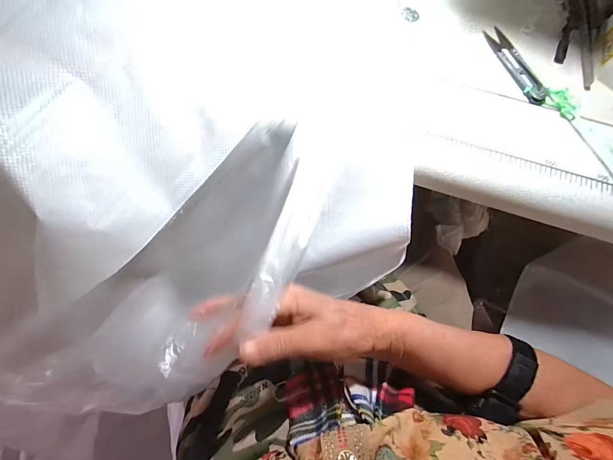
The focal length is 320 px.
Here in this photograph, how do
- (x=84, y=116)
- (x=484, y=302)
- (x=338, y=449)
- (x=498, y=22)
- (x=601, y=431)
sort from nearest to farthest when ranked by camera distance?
1. (x=338, y=449)
2. (x=601, y=431)
3. (x=84, y=116)
4. (x=498, y=22)
5. (x=484, y=302)

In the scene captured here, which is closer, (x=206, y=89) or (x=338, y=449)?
(x=338, y=449)

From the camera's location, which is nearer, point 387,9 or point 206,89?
point 206,89

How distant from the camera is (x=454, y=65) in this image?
0.35 m

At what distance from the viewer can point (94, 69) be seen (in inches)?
10.77

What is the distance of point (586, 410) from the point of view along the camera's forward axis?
0.793ft

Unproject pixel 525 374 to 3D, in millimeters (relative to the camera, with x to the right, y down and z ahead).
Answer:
(179, 117, 263)

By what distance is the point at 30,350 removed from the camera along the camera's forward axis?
35.7 cm

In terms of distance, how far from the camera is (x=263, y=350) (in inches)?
9.33

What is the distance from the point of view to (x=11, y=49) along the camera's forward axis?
0.24 meters

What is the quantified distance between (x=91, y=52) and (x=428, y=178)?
32.4 cm

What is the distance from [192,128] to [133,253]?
0.13m

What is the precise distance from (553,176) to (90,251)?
1.442 ft

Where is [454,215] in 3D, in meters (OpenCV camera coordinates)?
(0.228, -0.022, 0.498)

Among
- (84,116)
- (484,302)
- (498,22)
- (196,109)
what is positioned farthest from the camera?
(484,302)

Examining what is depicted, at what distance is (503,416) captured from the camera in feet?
0.86

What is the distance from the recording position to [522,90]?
13.08 inches

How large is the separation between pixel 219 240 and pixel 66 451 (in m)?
0.77

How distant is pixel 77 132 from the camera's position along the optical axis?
272mm

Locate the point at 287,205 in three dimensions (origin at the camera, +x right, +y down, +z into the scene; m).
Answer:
(-0.016, -0.021, 0.273)

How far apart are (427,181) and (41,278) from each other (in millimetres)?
385

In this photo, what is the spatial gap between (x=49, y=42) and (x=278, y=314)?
0.28 m

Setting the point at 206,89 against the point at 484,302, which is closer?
the point at 206,89
